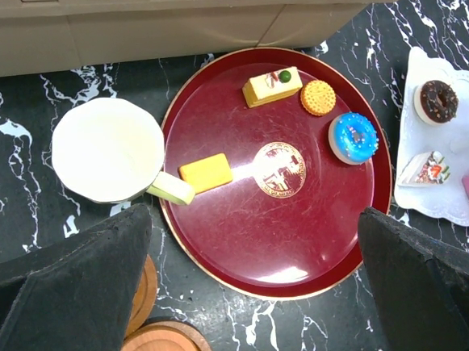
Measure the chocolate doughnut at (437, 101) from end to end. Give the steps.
Physical size: about 6.4 cm
Endpoints: (422, 86), (450, 120)
Apparent size = sqrt((450 - 422)^2 + (120 - 86)^2) = 44 px
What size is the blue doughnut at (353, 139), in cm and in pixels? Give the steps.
Physical size: about 6.6 cm
Endpoints: (338, 116), (366, 159)
Apparent size = sqrt((366 - 338)^2 + (159 - 116)^2) = 51 px
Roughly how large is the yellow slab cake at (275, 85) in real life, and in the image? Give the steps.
Physical size: about 7.0 cm
Endpoints: (244, 95), (299, 78)
Apparent size = sqrt((299 - 244)^2 + (95 - 78)^2) = 58 px
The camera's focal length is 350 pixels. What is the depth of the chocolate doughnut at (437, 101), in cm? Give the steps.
Depth = focal length * physical size / apparent size = 350 * 6.4 / 44 = 50.9 cm
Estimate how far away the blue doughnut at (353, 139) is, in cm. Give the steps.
Depth = focal length * physical size / apparent size = 350 * 6.6 / 51 = 45.3 cm
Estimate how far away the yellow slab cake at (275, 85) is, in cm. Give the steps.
Depth = focal length * physical size / apparent size = 350 * 7.0 / 58 = 42.2 cm
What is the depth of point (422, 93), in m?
0.503
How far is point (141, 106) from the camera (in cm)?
39.4
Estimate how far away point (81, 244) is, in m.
0.097
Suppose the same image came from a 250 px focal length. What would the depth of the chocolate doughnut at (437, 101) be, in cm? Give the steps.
Depth = focal length * physical size / apparent size = 250 * 6.4 / 44 = 36.4 cm
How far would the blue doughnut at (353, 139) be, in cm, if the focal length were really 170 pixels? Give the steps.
Depth = focal length * physical size / apparent size = 170 * 6.6 / 51 = 22.0 cm
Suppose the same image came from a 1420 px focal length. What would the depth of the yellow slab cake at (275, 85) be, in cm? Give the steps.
Depth = focal length * physical size / apparent size = 1420 * 7.0 / 58 = 171.4 cm
